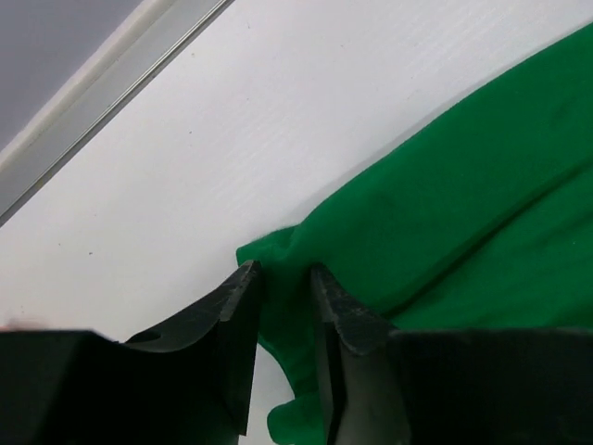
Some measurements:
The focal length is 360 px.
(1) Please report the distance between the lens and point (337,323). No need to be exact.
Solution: 8 centimeters
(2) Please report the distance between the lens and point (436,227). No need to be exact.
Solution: 15 centimeters
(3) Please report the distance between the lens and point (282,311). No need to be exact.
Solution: 16 centimeters
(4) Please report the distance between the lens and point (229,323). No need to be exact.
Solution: 9 centimeters
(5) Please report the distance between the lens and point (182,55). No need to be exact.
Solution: 18 centimeters
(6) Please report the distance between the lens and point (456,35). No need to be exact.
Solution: 15 centimeters
